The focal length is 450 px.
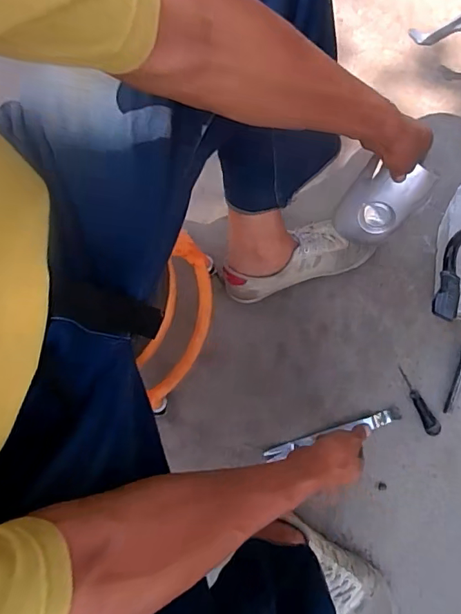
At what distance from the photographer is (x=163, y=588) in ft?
1.163

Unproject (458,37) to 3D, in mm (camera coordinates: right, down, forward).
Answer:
(459, -543, 793)

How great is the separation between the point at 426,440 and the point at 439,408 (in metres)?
0.056

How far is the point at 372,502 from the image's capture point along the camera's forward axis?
70.5cm

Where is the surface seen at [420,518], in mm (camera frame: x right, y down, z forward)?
(313, 343, 685)

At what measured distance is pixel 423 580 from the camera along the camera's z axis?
2.179 ft

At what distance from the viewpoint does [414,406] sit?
0.704 meters

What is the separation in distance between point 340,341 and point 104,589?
517 mm

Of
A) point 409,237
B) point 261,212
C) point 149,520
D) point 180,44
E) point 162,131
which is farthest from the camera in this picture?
point 409,237

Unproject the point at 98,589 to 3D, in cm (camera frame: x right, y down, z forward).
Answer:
(-7.5, 18.3, 33.4)

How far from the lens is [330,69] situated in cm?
38.3

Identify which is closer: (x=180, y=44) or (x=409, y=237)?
(x=180, y=44)

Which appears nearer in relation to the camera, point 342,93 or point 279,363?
point 342,93

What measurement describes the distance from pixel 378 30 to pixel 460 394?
2.362ft

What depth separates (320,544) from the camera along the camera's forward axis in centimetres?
67.0

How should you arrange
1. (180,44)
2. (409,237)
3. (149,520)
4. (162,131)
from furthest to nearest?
1. (409,237)
2. (162,131)
3. (149,520)
4. (180,44)

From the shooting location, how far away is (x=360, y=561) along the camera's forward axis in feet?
2.218

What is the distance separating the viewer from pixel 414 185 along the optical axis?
1.920 feet

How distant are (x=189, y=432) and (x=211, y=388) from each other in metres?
0.076

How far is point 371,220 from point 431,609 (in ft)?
1.988

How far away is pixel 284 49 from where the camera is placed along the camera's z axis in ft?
1.159

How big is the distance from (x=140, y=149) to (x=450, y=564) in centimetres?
73.2

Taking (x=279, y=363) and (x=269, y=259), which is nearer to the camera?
(x=269, y=259)
